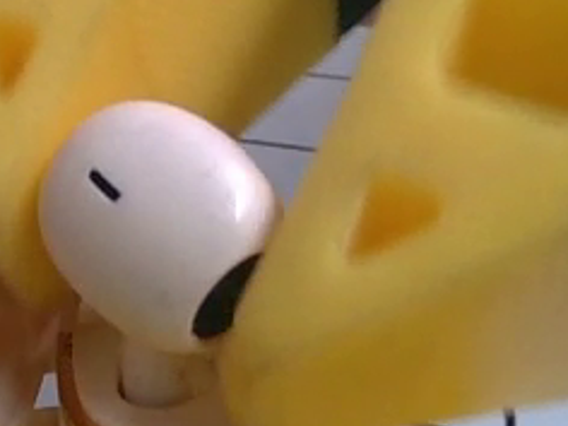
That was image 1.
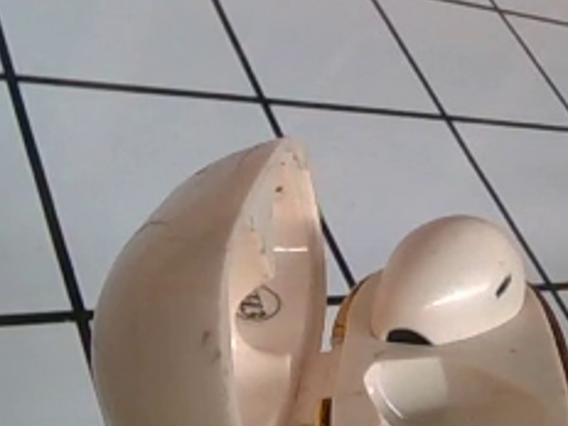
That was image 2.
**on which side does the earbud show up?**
right

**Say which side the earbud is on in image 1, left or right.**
left

